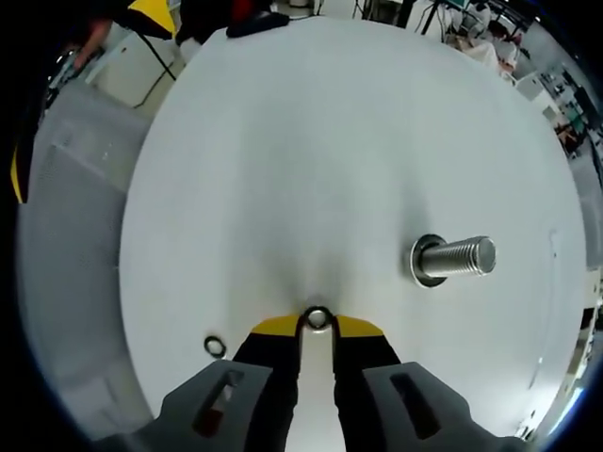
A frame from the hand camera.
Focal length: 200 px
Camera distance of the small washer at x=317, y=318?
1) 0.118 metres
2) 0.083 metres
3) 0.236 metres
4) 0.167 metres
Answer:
1)
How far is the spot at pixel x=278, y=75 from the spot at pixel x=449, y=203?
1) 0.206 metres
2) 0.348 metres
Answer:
1)
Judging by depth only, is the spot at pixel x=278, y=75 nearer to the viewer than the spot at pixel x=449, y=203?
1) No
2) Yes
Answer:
1)
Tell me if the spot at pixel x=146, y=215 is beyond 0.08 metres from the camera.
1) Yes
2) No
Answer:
1)
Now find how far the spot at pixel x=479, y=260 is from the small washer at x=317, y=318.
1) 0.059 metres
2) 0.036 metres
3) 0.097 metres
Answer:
3)
